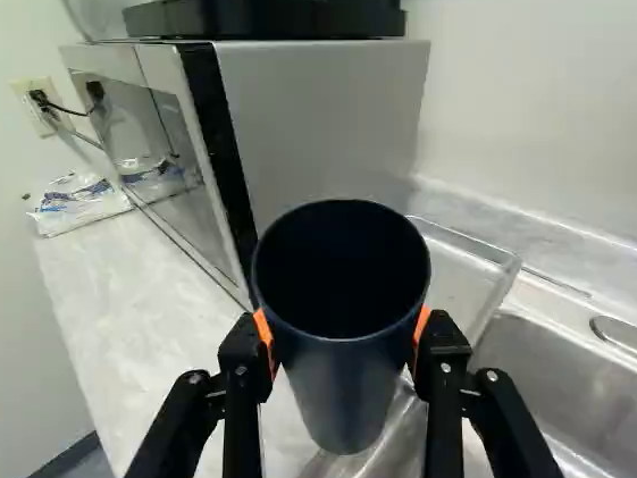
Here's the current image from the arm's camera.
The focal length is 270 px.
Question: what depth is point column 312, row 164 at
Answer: 328 mm

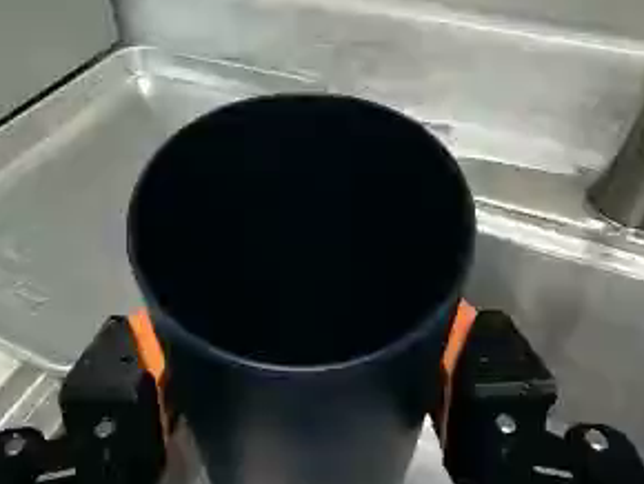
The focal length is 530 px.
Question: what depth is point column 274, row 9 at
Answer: 474 mm

